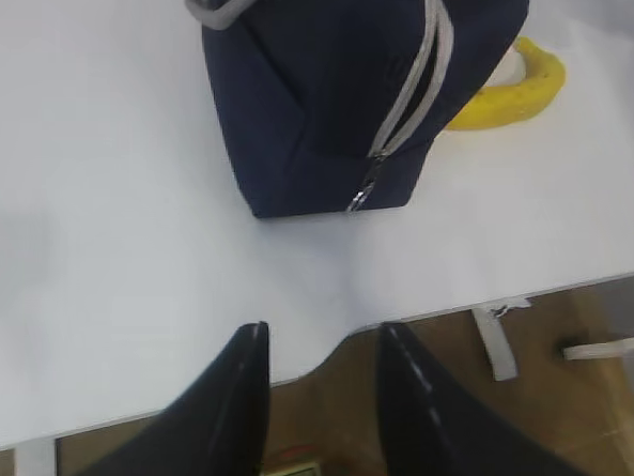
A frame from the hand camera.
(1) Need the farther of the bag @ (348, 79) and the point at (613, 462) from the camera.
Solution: It's the point at (613, 462).
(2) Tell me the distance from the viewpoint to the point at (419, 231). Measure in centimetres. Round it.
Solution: It's about 46cm away.
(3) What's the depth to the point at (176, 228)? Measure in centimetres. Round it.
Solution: About 40cm.
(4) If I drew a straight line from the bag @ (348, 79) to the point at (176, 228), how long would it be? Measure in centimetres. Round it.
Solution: I'd say 19cm.
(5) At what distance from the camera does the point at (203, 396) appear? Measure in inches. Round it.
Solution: Roughly 3in from the viewpoint.
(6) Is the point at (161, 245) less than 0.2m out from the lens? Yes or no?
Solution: no
